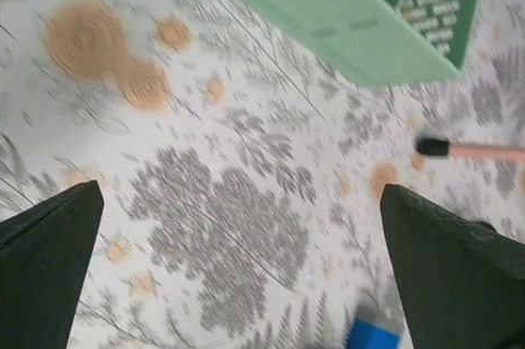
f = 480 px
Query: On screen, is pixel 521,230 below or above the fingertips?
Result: Below.
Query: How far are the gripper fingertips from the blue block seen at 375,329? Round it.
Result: About 30 centimetres.
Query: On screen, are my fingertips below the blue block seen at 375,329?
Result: No.
